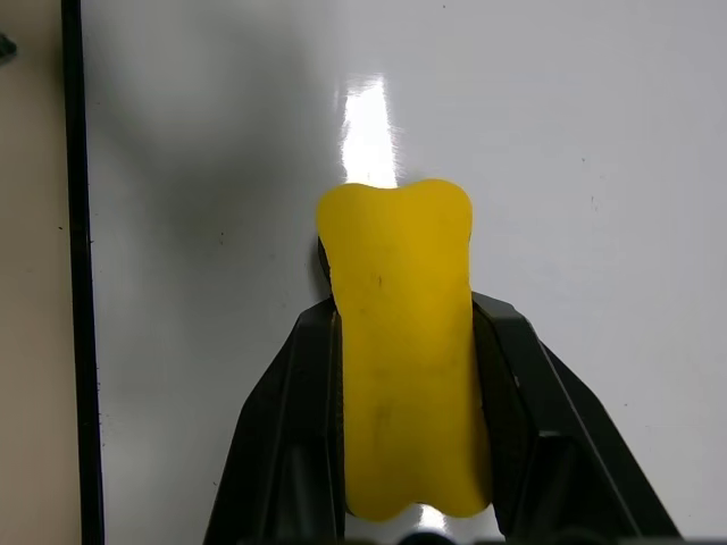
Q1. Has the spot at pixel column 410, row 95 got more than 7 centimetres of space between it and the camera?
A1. yes

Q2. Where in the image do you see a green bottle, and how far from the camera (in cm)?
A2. I'd need a view that shows the green bottle, and this one doesn't.

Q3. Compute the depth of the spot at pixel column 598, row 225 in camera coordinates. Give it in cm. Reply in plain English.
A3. Its depth is about 13 centimetres.

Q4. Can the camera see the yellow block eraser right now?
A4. yes

